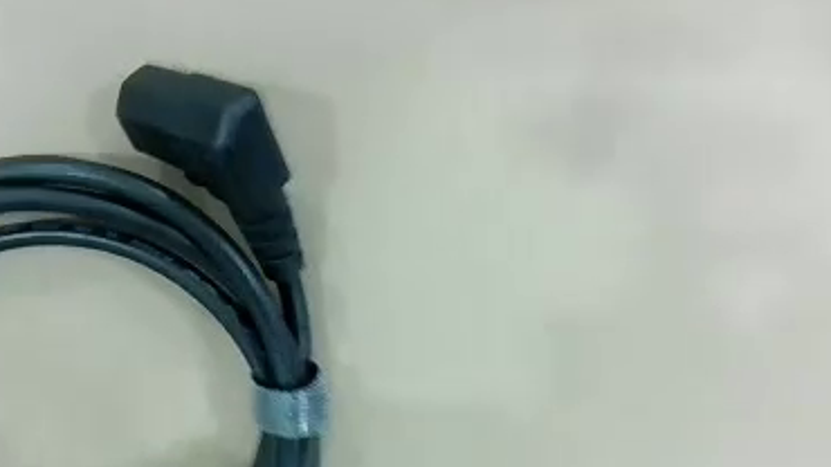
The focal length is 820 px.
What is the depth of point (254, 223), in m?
0.187
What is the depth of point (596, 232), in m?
0.214
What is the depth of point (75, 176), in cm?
18.5
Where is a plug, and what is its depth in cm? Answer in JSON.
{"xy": [201, 124], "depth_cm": 16.8}
